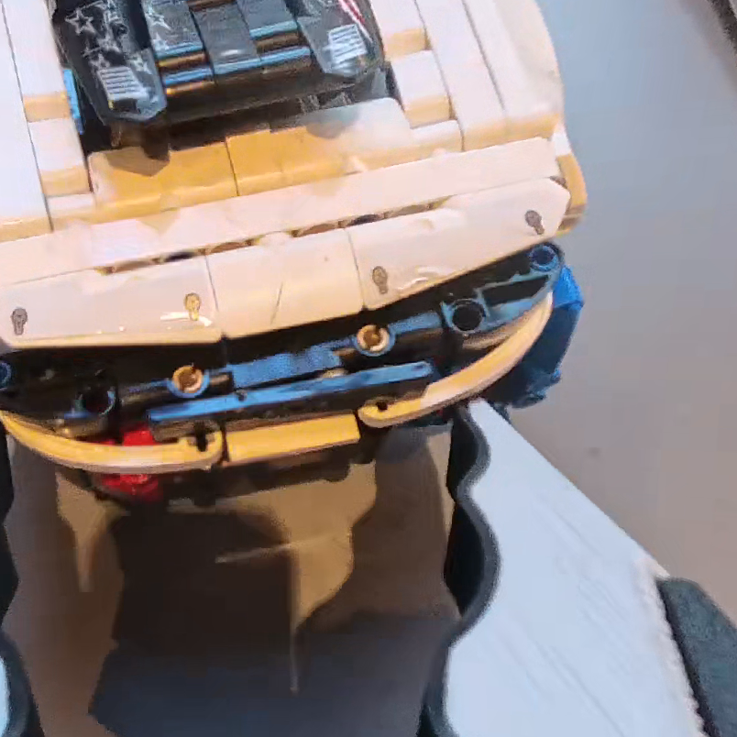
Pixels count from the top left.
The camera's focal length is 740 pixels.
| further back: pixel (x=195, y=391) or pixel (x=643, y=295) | pixel (x=643, y=295) |
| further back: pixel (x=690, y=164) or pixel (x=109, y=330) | pixel (x=690, y=164) |
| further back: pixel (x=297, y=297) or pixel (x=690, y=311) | pixel (x=690, y=311) |
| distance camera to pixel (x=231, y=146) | 12.8 cm |
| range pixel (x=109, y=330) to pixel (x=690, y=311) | 16.0 cm |
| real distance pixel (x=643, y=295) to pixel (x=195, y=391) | 13.9 cm |
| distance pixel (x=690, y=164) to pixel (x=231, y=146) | 15.5 cm |
